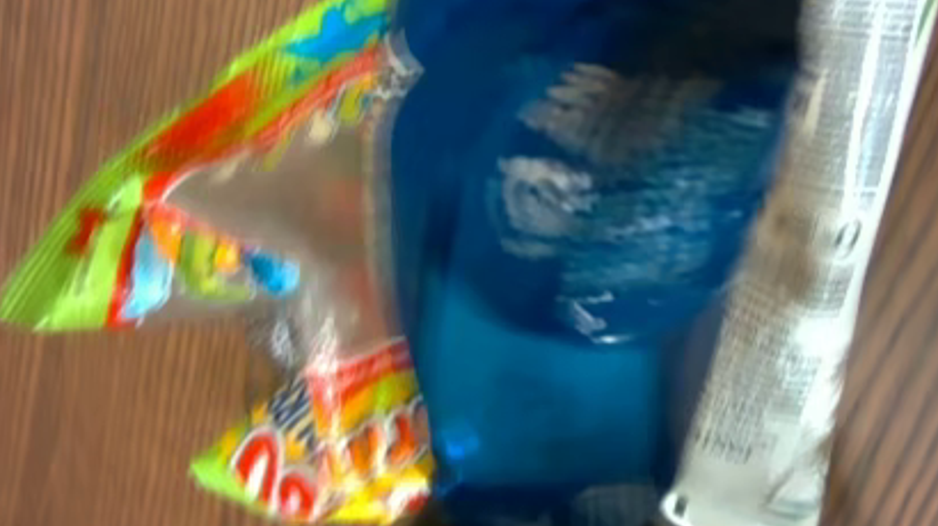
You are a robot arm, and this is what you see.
* **the green packet seen at (129, 264) side relative to gripper (left/right):** left
* **camera depth of the green packet seen at (129, 264) (inches):** 7.6
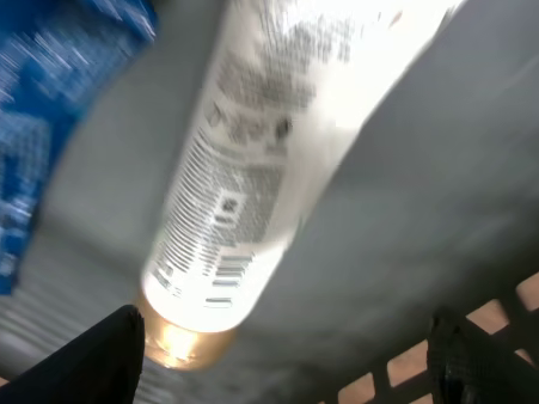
* **the blue packet seen at (41, 34) side relative to gripper (left/right):** left
* **camera depth of the blue packet seen at (41, 34) (inches):** 4.5
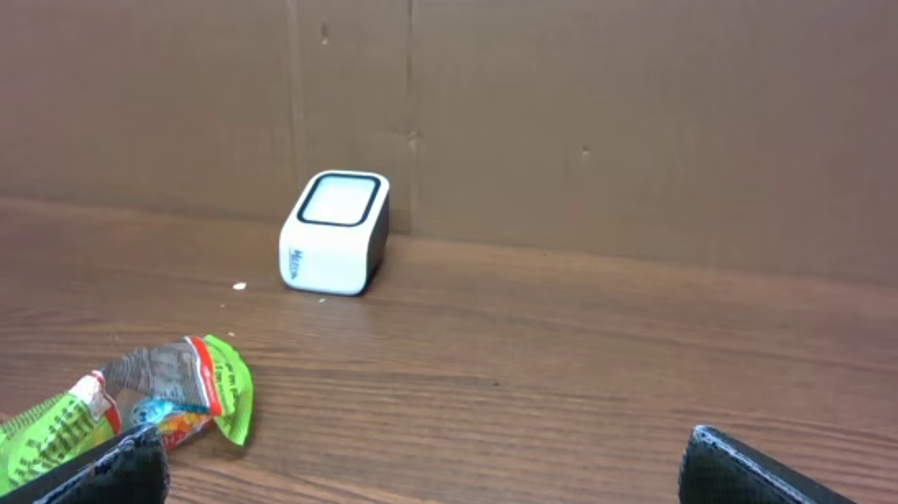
* **the green packet seen at (179, 384) side relative to gripper (left/right):** left
* **camera depth of the green packet seen at (179, 384) (inches):** 13.2
